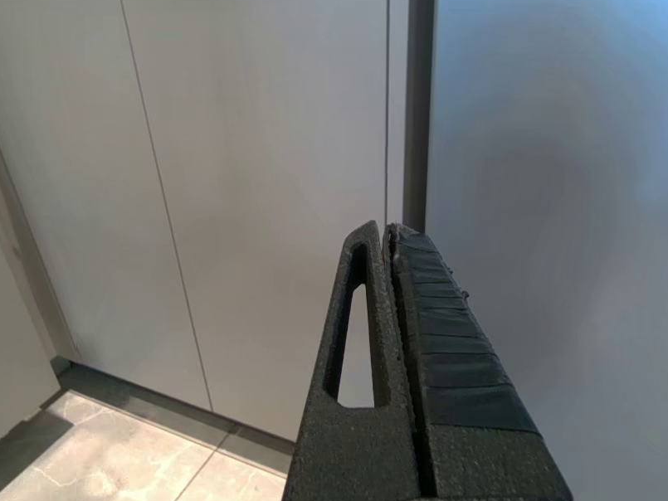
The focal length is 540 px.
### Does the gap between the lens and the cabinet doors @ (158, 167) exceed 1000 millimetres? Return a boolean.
False

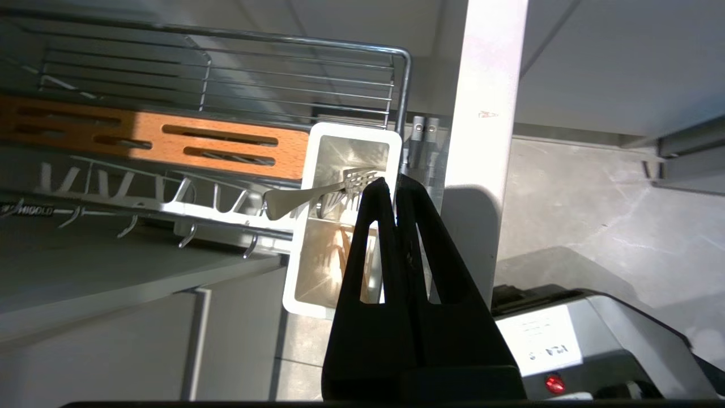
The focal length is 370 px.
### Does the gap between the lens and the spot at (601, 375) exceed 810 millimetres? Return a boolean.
False

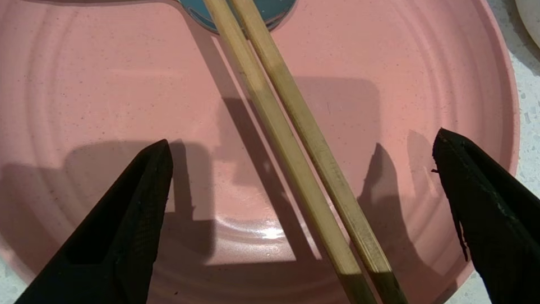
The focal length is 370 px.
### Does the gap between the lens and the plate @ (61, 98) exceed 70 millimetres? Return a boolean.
True

